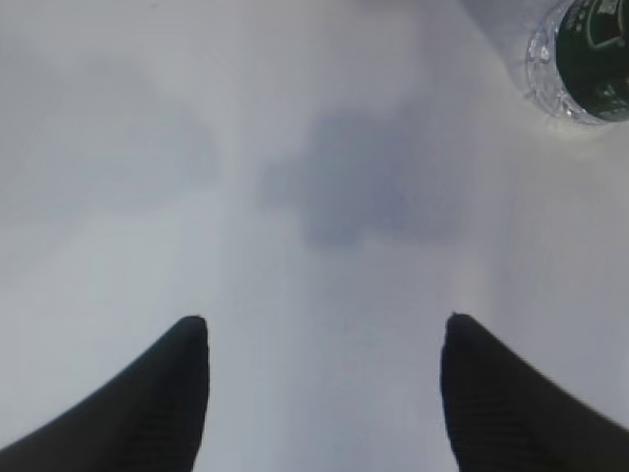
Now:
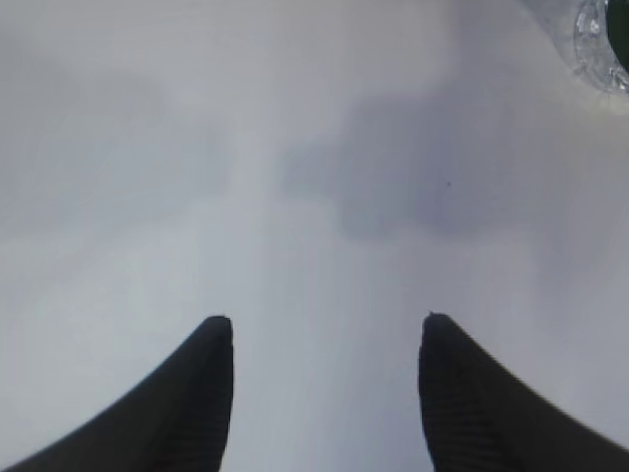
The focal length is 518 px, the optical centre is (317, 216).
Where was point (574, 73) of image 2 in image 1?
[525, 97]
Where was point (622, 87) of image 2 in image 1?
[568, 112]
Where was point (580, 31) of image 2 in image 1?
[532, 56]
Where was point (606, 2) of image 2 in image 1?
[556, 30]
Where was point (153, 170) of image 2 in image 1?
[106, 171]
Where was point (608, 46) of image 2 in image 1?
[556, 73]
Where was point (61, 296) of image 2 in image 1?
[3, 297]
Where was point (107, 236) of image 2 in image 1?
[54, 237]
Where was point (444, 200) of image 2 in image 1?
[398, 213]
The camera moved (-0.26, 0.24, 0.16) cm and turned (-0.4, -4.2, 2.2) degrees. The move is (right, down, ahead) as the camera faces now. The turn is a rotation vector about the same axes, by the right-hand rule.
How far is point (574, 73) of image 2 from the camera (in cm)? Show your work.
Match in image 1: (525, 97)
Lens distortion: small
With the camera's turn undone = (525, 97) rotated by (0.4, 4.2, -2.2) degrees = (566, 80)
Parallax in x = 566 − 574 = -8 px, too small to triangulate
Depth by eye ≈ 24.6 cm
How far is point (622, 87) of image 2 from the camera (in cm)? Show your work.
Match in image 1: (568, 112)
Lens distortion: small
With the camera's turn undone = (568, 112) rotated by (0.4, 4.2, -2.2) degrees = (613, 93)
Parallax in x = 613 − 622 = -9 px, too small to triangulate
Depth by eye ≈ 23.5 cm
